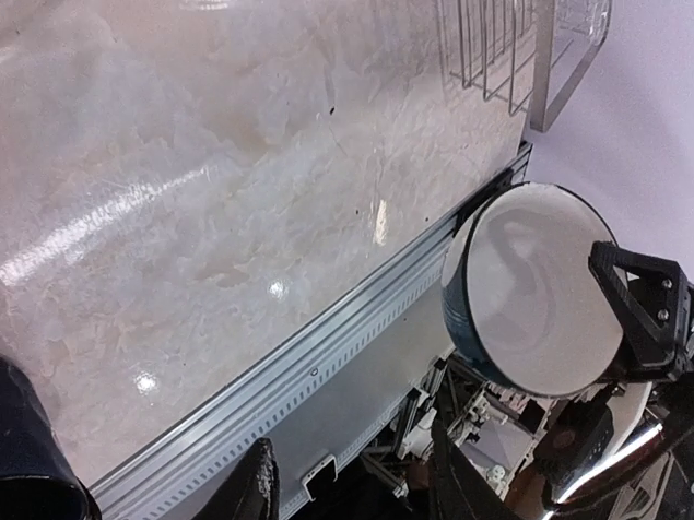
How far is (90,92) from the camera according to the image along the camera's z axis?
0.137 m

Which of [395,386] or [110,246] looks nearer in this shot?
[110,246]

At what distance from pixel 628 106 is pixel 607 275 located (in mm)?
580

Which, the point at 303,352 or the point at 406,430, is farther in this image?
the point at 406,430

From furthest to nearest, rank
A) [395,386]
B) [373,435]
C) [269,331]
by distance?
[373,435] > [395,386] > [269,331]

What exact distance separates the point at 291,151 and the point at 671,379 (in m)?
0.287

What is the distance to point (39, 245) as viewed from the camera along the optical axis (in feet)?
0.491

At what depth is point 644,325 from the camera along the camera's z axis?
0.161m

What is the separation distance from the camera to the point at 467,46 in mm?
354

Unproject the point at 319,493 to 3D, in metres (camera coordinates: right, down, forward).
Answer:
(-0.056, 0.478, 0.693)

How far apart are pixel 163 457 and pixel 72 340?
0.176 metres

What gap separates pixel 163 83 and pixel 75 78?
0.151 ft

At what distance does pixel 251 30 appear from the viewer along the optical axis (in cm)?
18.4

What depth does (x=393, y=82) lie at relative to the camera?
299 millimetres

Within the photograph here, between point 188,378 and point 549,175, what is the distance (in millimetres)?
755

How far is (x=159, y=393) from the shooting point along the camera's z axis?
26.2 centimetres

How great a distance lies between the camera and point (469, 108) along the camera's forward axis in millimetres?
423

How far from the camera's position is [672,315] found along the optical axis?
15.9 centimetres

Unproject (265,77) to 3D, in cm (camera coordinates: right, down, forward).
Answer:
(-4.8, -10.8, 20.8)

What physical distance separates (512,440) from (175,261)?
12.993 ft

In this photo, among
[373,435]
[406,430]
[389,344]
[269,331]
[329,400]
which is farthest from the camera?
[406,430]

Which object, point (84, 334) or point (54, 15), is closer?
point (54, 15)

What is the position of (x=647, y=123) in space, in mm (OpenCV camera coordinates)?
(532, -242, 509)
